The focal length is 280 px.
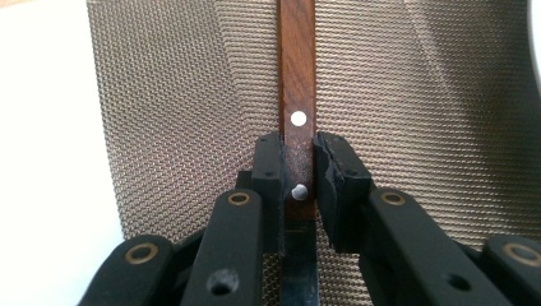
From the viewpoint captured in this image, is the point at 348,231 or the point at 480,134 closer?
the point at 348,231

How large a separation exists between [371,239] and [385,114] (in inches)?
2.50

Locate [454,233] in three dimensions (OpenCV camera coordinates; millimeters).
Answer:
(73, 32, 109)

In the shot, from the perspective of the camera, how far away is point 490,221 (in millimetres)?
110

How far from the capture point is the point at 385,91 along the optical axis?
119 mm

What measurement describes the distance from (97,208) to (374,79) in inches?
4.99

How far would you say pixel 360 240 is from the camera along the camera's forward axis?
80 millimetres

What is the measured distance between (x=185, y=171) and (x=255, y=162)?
0.142ft

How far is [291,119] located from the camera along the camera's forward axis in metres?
0.10

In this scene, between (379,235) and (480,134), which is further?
(480,134)

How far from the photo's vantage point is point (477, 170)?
0.11 metres

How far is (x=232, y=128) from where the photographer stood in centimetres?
11.6

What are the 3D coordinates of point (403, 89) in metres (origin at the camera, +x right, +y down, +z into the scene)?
(0.058, -0.027, 0.119)

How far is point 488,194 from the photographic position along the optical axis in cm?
11.1

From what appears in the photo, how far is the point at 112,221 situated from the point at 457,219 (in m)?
0.14

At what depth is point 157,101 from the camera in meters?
0.12

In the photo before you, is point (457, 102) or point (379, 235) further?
point (457, 102)

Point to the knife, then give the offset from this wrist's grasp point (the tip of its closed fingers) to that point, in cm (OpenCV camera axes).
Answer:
(296, 77), offset (-0.1, -2.8, -1.5)
